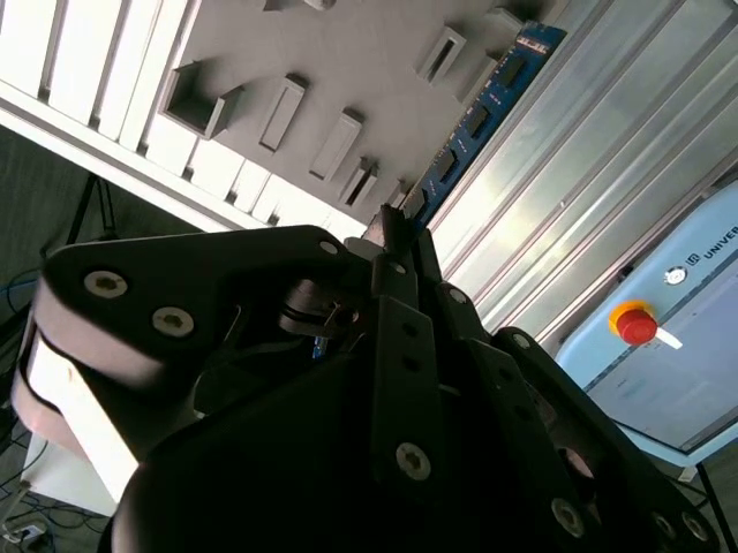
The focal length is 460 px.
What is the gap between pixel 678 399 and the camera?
0.44 m

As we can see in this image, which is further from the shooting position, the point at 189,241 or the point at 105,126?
the point at 105,126

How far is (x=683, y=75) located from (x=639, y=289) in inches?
6.37

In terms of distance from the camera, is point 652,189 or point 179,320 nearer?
point 179,320

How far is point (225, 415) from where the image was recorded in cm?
6.7

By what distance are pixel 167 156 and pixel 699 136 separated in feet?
1.36

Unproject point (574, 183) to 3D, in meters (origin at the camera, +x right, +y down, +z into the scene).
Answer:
(0.166, -0.071, 0.363)

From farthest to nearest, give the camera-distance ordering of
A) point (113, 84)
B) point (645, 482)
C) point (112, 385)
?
point (113, 84) > point (645, 482) > point (112, 385)

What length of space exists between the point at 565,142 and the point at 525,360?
0.28 m

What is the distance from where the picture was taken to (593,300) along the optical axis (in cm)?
41.7

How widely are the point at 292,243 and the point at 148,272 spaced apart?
36 millimetres

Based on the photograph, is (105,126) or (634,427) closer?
(105,126)

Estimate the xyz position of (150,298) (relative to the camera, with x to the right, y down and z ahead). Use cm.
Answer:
(-3.6, 0.4, 7.6)

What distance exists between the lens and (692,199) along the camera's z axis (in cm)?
36.6

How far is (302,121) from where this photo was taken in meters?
0.34

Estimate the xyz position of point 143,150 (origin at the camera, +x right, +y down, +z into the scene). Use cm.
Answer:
(-18.3, -10.0, 37.1)

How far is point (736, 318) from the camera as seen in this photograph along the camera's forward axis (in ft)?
1.29

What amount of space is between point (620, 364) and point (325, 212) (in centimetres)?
30.2

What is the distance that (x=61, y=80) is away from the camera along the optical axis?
0.34m

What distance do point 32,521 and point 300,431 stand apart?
271.2 centimetres

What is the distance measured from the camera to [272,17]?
1.007ft

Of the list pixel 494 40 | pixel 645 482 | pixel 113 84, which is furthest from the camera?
pixel 113 84

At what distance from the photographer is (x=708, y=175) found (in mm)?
355
